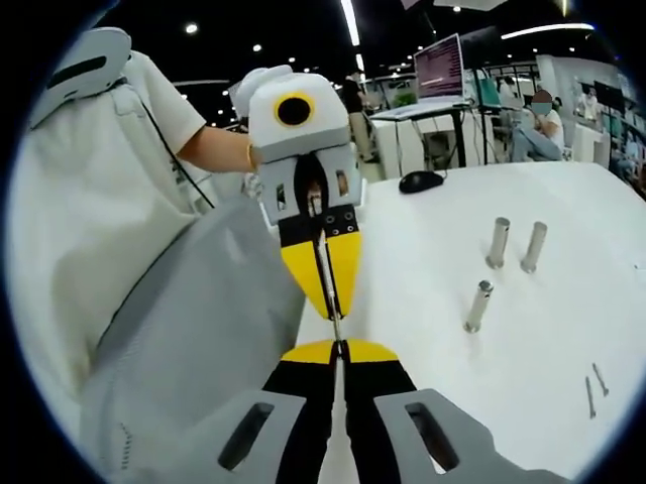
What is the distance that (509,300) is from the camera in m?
0.17

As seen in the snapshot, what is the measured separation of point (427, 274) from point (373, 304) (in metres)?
0.08

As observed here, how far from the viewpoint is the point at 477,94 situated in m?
1.10

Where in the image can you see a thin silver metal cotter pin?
[333,325]

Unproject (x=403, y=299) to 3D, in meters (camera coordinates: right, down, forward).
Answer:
(0.079, 0.063, 0.232)

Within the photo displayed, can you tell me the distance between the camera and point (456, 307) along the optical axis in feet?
0.65

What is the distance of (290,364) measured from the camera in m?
0.08

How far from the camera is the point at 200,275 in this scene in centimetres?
20.4

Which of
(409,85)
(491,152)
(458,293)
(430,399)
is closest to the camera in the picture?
(430,399)

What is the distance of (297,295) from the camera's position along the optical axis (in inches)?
11.55

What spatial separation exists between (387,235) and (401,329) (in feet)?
0.57

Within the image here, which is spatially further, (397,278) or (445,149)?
(445,149)

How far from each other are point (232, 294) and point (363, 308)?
0.506ft

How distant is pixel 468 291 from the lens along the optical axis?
207 mm

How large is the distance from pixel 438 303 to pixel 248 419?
0.723ft

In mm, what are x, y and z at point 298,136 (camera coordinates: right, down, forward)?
(-27, -81, 143)

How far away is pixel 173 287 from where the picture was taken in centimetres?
17.6

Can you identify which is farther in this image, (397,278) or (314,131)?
(397,278)
